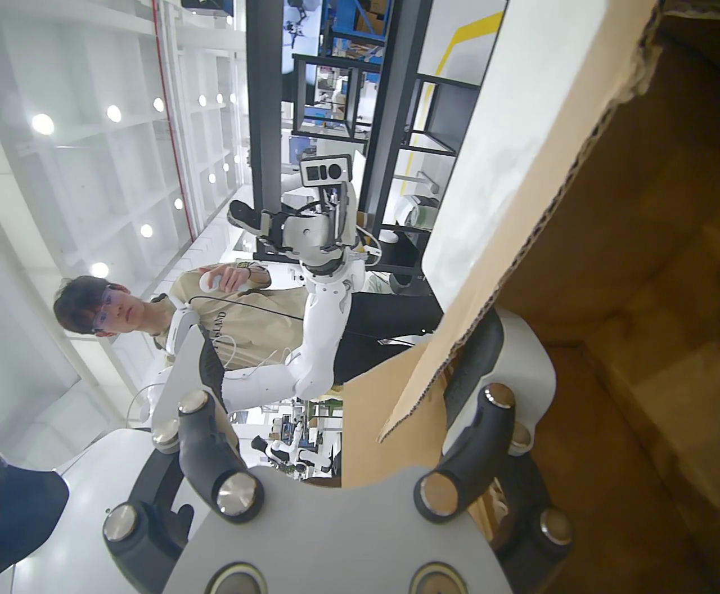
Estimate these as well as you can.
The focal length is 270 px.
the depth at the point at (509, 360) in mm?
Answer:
76 millimetres
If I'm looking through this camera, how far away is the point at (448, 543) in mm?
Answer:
50 millimetres
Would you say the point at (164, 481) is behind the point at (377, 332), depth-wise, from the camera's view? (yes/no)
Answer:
no
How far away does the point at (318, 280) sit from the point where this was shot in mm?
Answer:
441 millimetres
